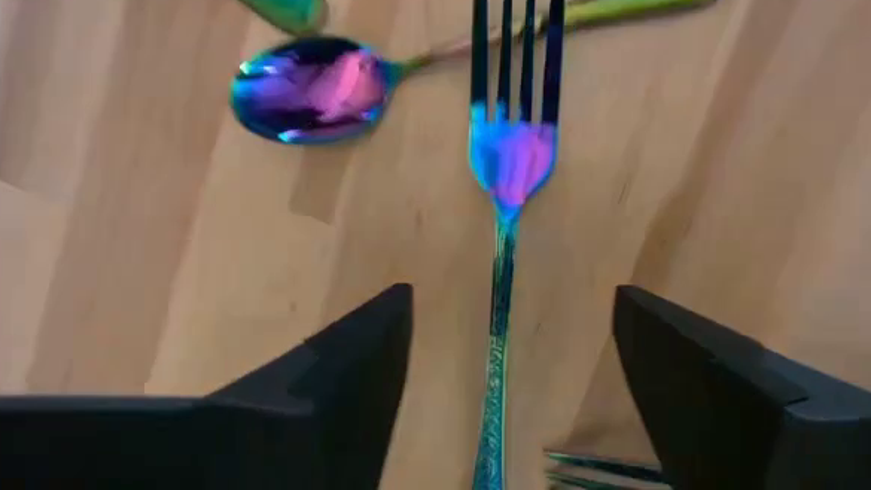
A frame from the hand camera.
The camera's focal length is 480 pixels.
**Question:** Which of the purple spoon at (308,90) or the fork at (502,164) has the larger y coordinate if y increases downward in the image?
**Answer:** the fork

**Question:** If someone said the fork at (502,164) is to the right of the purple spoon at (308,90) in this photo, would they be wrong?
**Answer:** no

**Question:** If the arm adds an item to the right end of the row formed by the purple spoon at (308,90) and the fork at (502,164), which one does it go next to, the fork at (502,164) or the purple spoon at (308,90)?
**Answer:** the fork

